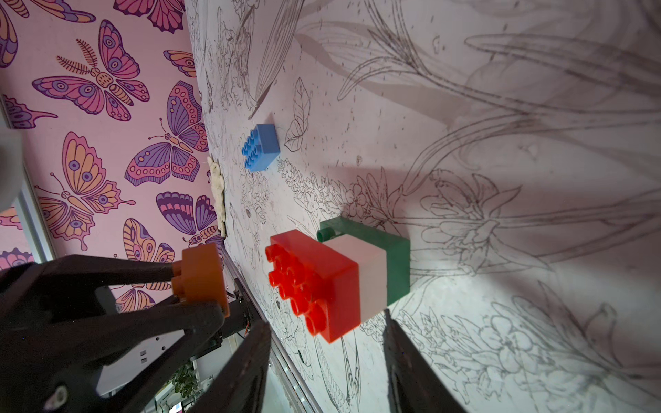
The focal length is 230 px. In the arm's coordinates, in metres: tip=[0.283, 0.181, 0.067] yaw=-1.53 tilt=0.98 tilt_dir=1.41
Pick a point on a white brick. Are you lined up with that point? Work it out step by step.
White brick: at (369, 272)
Spot straight below the gripper: (419, 280)
Offset right in the image: about -0.008 m
Offset up in the image: about 0.012 m
Image right, in the arm's axes = (cos(yaw), sin(yaw)) = (cos(-1.53), sin(-1.53)) = (0.041, -0.999)
Image up, in the arm's axes = (-sin(yaw), cos(yaw)) = (0.999, 0.041)
Move = offset right * image right + offset up * image up = -0.008 * (0.041, -0.999) + 0.012 * (0.999, 0.041) = (0.012, 0.008) m
Goal = tip + move = (0.283, 0.181) + (0.012, 0.008) = (0.295, 0.189) m
Distance to move = sqrt(0.012^2 + 0.008^2) = 0.014 m
Lined up (within 0.02 m)? 0.014 < 0.02, so yes
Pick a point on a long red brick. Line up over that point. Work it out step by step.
Long red brick: at (322, 286)
Spot straight below the gripper: (419, 280)
Offset right in the image: about -0.010 m
Offset up in the image: about 0.013 m, ignoring height (the point only appears below the landing spot because of the viewpoint)
Image right, in the arm's axes = (cos(yaw), sin(yaw)) = (cos(-1.53), sin(-1.53)) = (0.041, -0.999)
Image up, in the arm's axes = (-sin(yaw), cos(yaw)) = (0.999, 0.041)
Move = offset right * image right + offset up * image up = -0.010 * (0.041, -0.999) + 0.013 * (0.999, 0.041) = (0.013, 0.011) m
Goal = tip + move = (0.283, 0.181) + (0.013, 0.011) = (0.296, 0.192) m
Distance to move = sqrt(0.013^2 + 0.011^2) = 0.017 m
Lined up to begin with (within 0.02 m)? 0.017 < 0.02, so yes
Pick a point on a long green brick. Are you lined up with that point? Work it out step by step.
Long green brick: at (380, 242)
Spot straight below the gripper: (419, 280)
Offset right in the image: about -0.017 m
Offset up in the image: about 0.018 m
Image right, in the arm's axes = (cos(yaw), sin(yaw)) = (cos(-1.53), sin(-1.53)) = (0.041, -0.999)
Image up, in the arm's axes = (-sin(yaw), cos(yaw)) = (0.999, 0.041)
Move = offset right * image right + offset up * image up = -0.017 * (0.041, -0.999) + 0.018 * (0.999, 0.041) = (0.017, 0.018) m
Goal = tip + move = (0.283, 0.181) + (0.017, 0.018) = (0.300, 0.199) m
Distance to move = sqrt(0.017^2 + 0.018^2) = 0.025 m
Lined up (within 0.02 m)? 0.025 >= 0.02, so no
